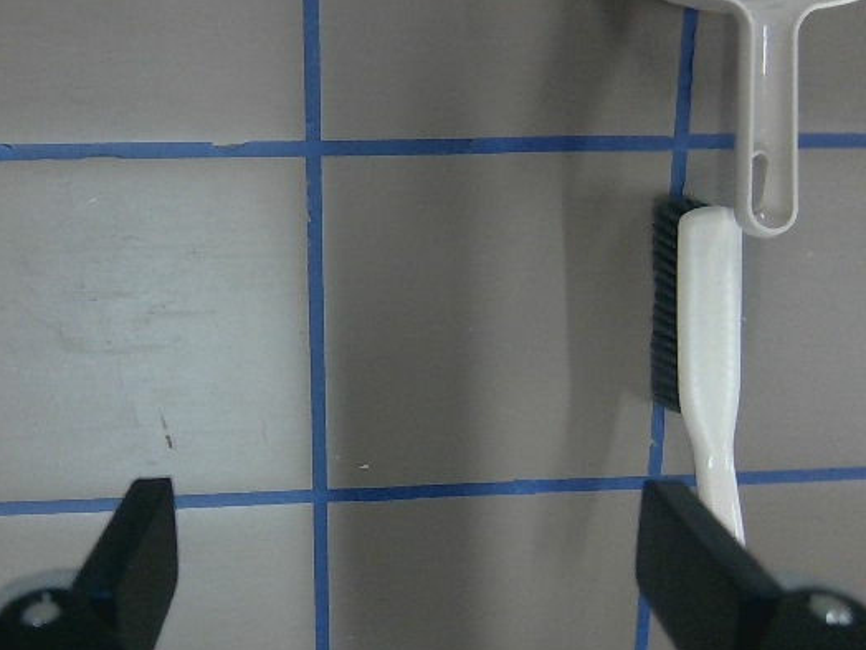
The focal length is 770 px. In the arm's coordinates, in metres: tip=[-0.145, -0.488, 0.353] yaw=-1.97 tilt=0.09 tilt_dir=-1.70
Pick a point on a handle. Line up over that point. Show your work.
Handle: at (769, 136)
Spot straight below the gripper: (336, 272)
Gap right in the image ≈ 0.240 m
Gap up in the image ≈ 0.082 m
Image right, in the arm's axes = (cos(yaw), sin(yaw)) = (cos(-1.97), sin(-1.97)) = (-0.389, -0.921)
Image up, in the arm's axes = (-sin(yaw), cos(yaw)) = (0.921, -0.389)
Move = gap right × image right + gap up × image up = 0.240 × (-0.389, -0.921) + 0.082 × (0.921, -0.389) = (-0.018, -0.253) m
Target = tip + move = (-0.145, -0.488) + (-0.018, -0.253) = (-0.163, -0.741) m
Distance to move = √((-0.018)² + (-0.253)²) = 0.254 m
Lined up already (within 0.02 m)? 0.254 ≥ 0.02, so no
